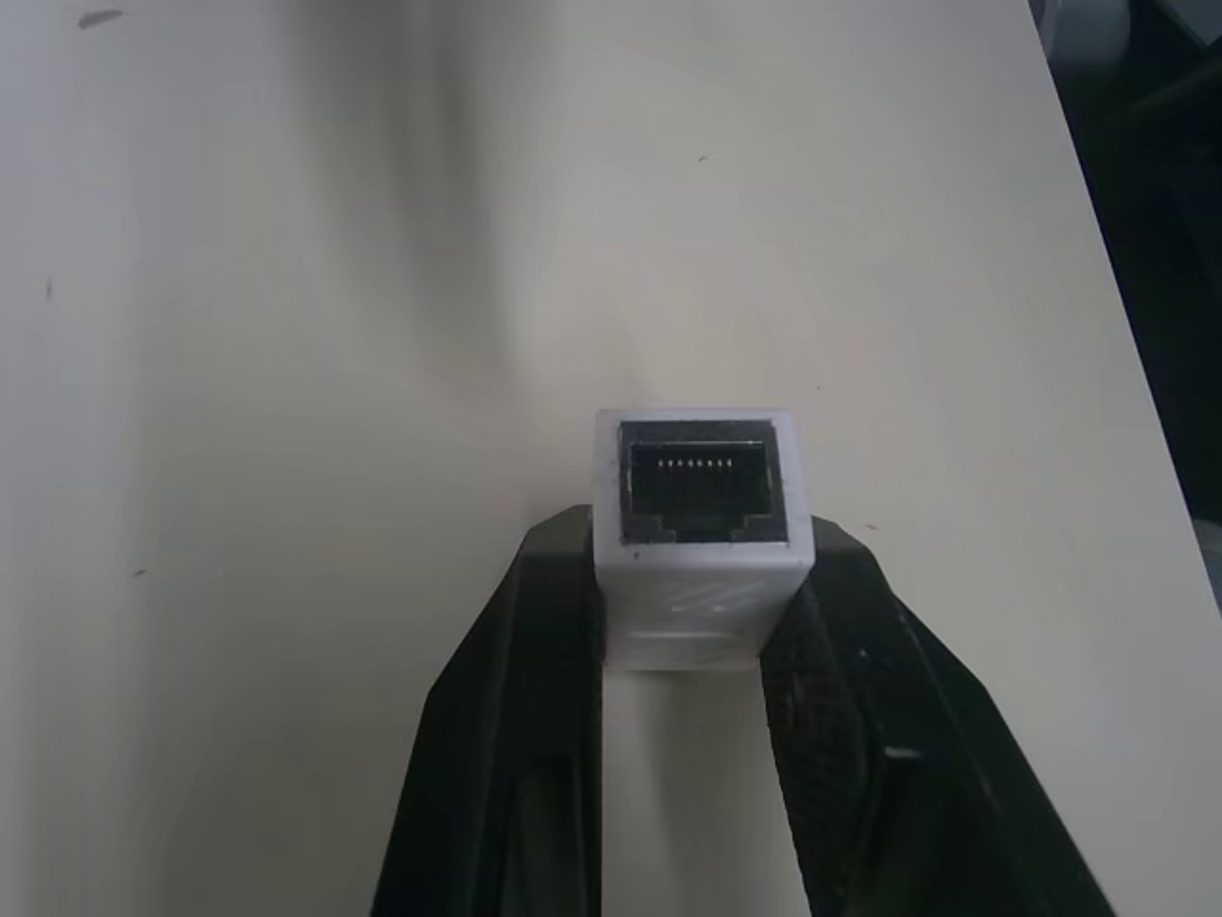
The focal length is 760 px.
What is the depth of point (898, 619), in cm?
6.9
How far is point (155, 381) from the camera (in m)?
0.104
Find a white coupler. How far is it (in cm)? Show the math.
Position in the image: (697, 556)
Edge pixels: (594, 539), (812, 539)
Apparent size = 812 − 594 = 218 px
Physical size ≈ 2.1 cm
Distance = focal length × physical size / apparent size = 760 × 2.1 / 218 = 7.3 cm
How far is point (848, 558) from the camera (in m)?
0.077
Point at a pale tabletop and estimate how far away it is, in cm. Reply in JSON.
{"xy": [287, 381], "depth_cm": 10.5}
